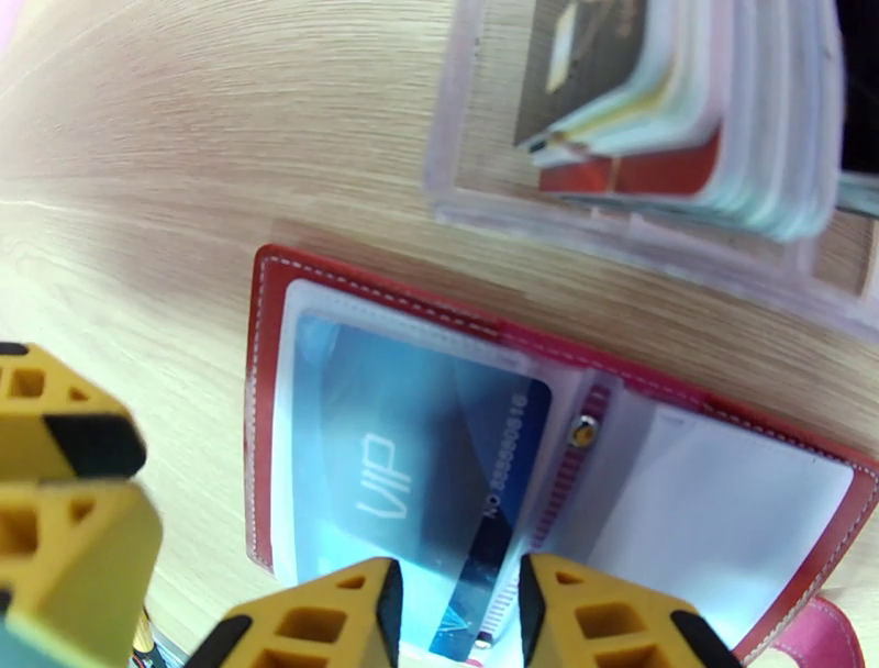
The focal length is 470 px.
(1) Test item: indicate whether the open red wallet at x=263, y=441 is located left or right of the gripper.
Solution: Left.
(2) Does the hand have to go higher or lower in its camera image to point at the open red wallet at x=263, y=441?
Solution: Up.
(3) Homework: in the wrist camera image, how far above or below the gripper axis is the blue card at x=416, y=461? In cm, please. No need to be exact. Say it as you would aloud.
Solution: Up: two centimetres.
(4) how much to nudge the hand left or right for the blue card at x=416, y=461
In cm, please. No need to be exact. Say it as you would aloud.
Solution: Left: one centimetre.
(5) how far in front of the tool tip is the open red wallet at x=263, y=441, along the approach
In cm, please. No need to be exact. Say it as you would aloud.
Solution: Three centimetres.
